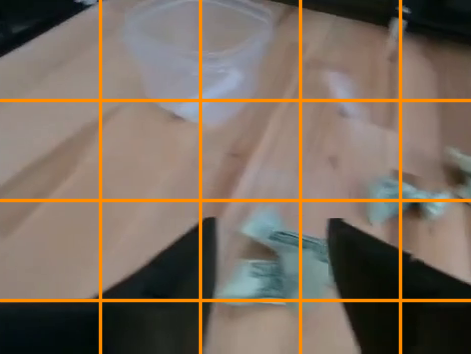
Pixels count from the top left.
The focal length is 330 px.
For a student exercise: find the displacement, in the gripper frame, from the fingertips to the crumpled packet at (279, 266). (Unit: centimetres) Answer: 0.6 to the right, then 4.1 down, then 3.7 forward
